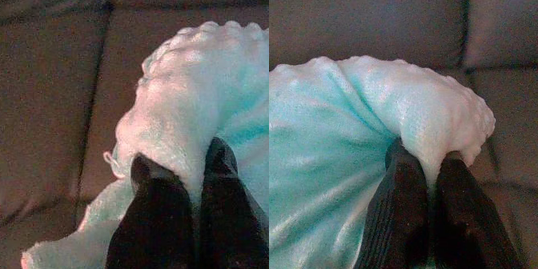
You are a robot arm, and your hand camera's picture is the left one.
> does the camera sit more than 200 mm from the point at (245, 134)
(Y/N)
N
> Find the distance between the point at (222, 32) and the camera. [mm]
132
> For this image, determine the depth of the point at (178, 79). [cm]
10.2
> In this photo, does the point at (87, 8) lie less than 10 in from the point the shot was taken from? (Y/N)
N
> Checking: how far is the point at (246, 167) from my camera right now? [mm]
105
